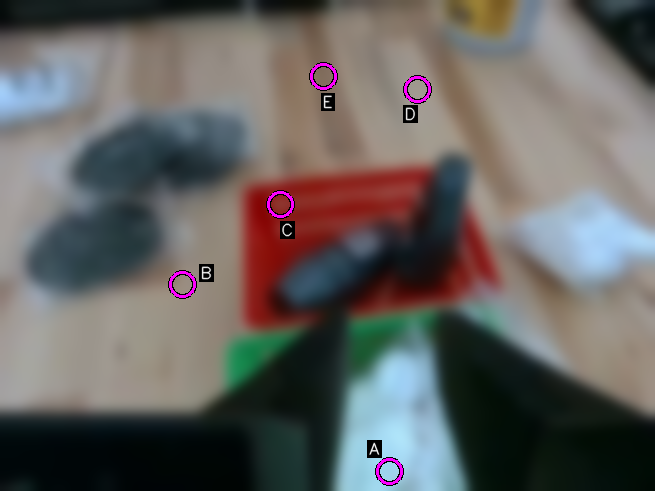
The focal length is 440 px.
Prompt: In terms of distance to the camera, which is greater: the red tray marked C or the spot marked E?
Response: The spot marked E

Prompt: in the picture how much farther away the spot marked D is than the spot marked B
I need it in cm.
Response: 13.1 cm

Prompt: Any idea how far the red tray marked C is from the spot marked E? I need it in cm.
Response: 22.5 cm

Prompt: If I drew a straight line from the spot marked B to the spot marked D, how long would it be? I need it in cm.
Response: 31.1 cm

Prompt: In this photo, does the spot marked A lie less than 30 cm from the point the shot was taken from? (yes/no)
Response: Yes

